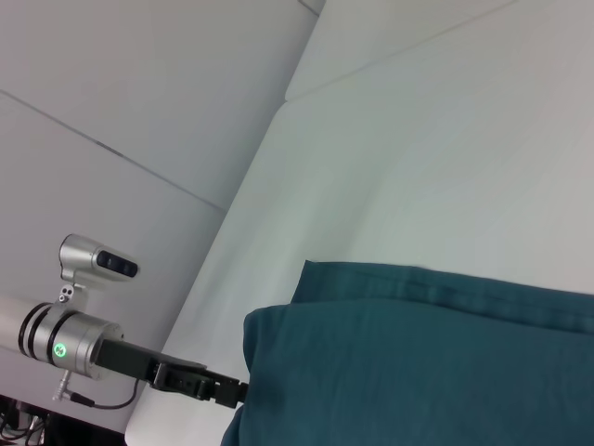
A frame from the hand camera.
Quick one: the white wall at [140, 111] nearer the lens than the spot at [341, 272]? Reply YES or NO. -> NO
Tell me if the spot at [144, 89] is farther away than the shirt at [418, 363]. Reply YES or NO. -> YES
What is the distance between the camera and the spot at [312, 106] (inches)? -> about 34.4 inches
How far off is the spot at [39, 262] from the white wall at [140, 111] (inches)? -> about 12.8 inches
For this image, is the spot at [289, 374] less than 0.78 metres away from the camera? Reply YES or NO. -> YES
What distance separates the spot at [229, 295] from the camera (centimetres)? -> about 82.5 centimetres
